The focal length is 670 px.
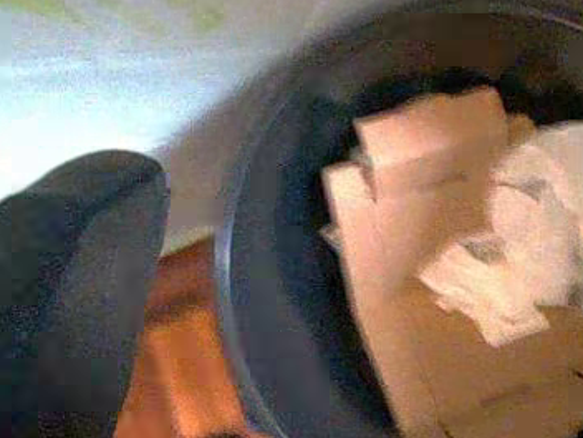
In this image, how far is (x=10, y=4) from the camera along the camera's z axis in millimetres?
316

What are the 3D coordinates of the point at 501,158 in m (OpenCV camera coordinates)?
(0.139, -0.040, 0.433)

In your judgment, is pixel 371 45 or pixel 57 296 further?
pixel 371 45

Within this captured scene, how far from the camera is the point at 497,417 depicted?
0.401 meters

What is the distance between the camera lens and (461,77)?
44.8cm

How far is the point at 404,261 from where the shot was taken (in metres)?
0.456

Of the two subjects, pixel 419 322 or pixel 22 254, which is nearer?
pixel 22 254

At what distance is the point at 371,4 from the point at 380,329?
209 mm

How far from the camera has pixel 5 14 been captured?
32.1 cm

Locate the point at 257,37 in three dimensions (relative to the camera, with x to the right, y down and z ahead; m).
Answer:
(-0.019, -0.107, 0.405)

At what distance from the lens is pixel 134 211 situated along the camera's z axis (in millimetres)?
87

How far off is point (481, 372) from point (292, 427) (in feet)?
0.440

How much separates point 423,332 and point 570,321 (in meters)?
0.096

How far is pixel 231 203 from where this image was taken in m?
0.395

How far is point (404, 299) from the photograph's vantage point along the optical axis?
1.491 feet

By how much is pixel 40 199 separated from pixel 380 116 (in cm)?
39.2

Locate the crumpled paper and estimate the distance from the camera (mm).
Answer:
(514, 267), 418 mm
